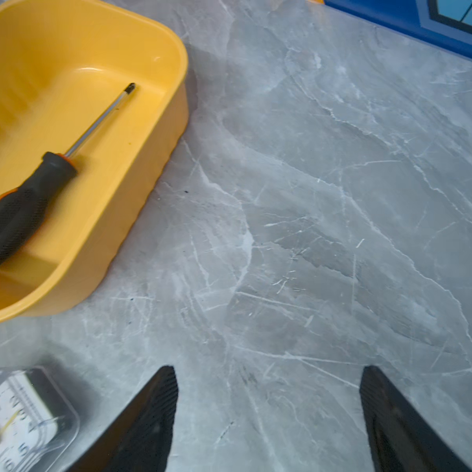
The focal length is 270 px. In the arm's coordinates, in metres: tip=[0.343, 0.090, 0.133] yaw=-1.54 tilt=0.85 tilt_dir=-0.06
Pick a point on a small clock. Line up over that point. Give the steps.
Small clock: pixel (11, 428)
Where the gripper would land: (258, 359)
Offset right in the picture ≈ -0.149 m
Offset up in the picture ≈ -0.032 m
Picture right, in the arm's axes = (cos(yaw), sin(yaw)) = (cos(-1.54), sin(-1.54)) = (0.031, -1.000)
Picture up, in the arm's axes = (-sin(yaw), cos(yaw)) = (1.000, 0.031)
Move = offset right × picture right + offset up × picture up = -0.149 × (0.031, -1.000) + (-0.032) × (1.000, 0.031) = (-0.037, 0.148) m
Target = tip + move = (0.343, 0.090) + (-0.037, 0.148) = (0.306, 0.238) m
Distance to move = √((-0.037)² + 0.148²) = 0.153 m
Lined up to begin with (within 0.02 m)? 0.153 ≥ 0.02, so no
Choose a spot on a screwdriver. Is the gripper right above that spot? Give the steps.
Screwdriver: pixel (11, 218)
Where the gripper would land: (258, 359)
Offset right in the picture ≈ -0.187 m
Offset up in the picture ≈ 0.095 m
Picture right, in the arm's axes = (cos(yaw), sin(yaw)) = (cos(-1.54), sin(-1.54)) = (0.031, -1.000)
Picture up, in the arm's axes = (-sin(yaw), cos(yaw)) = (1.000, 0.031)
Move = offset right × picture right + offset up × picture up = -0.187 × (0.031, -1.000) + 0.095 × (1.000, 0.031) = (0.089, 0.190) m
Target = tip + move = (0.343, 0.090) + (0.089, 0.190) = (0.432, 0.280) m
Distance to move = √(0.089² + 0.190²) = 0.210 m
Lined up (within 0.02 m)? 0.210 ≥ 0.02, so no
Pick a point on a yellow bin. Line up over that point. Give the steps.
Yellow bin: pixel (3, 102)
Where the gripper would land: (258, 359)
Offset right in the picture ≈ -0.228 m
Offset up in the picture ≈ 0.198 m
Picture right, in the arm's axes = (cos(yaw), sin(yaw)) = (cos(-1.54), sin(-1.54)) = (0.031, -1.000)
Picture up, in the arm's axes = (-sin(yaw), cos(yaw)) = (1.000, 0.031)
Move = offset right × picture right + offset up × picture up = -0.228 × (0.031, -1.000) + 0.198 × (1.000, 0.031) = (0.191, 0.234) m
Target = tip + move = (0.343, 0.090) + (0.191, 0.234) = (0.534, 0.324) m
Distance to move = √(0.191² + 0.234²) = 0.302 m
Lined up to begin with (within 0.02 m)? 0.302 ≥ 0.02, so no
